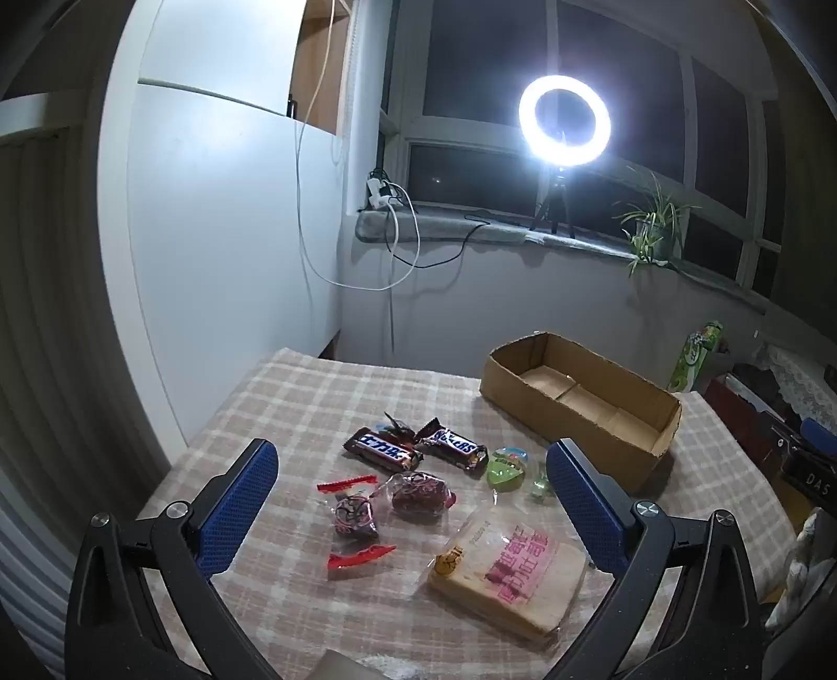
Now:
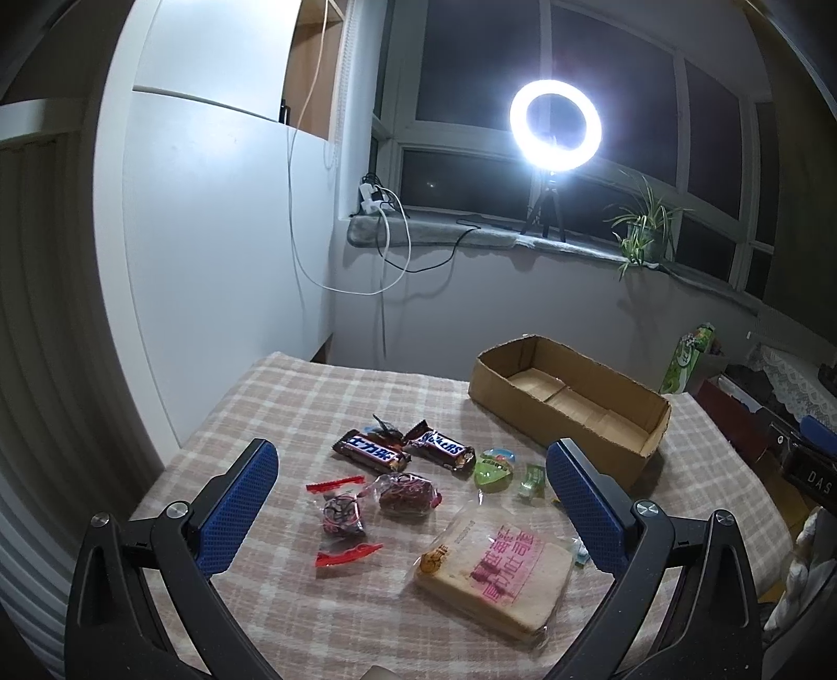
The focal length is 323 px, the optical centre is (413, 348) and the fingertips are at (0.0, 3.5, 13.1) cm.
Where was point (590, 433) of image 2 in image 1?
[602, 431]
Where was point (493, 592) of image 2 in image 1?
[507, 594]
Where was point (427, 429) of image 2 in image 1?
[439, 427]
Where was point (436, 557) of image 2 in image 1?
[451, 558]
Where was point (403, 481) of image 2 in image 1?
[416, 481]
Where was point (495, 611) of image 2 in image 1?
[510, 612]
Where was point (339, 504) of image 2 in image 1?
[351, 504]
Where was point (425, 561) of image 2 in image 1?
[440, 562]
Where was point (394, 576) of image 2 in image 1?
[406, 577]
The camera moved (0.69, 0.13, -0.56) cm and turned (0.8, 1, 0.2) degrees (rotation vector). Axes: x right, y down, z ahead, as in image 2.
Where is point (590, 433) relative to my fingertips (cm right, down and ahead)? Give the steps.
Same point in image 1: (602, 431)
Lens distortion: too large to triangulate
Depth ≈ 29.1 cm
Right of the camera ≈ 18.4 cm
Down from the camera ≈ 8.8 cm
Offset = (right, down, depth) − fingertips = (18.4, 8.8, 29.1) − (0.0, 3.5, 13.1) = (18.4, 5.3, 16.0) cm
Between the fingers? no
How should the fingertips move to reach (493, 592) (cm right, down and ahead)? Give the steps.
Same point in image 1: (507, 594)
Lens distortion: too large to triangulate
Depth ≈ 17.0 cm
Right of the camera ≈ 5.5 cm
Down from the camera ≈ 16.8 cm
Offset = (right, down, depth) − fingertips = (5.5, 16.8, 17.0) − (0.0, 3.5, 13.1) = (5.5, 13.3, 3.9) cm
Between the fingers? no
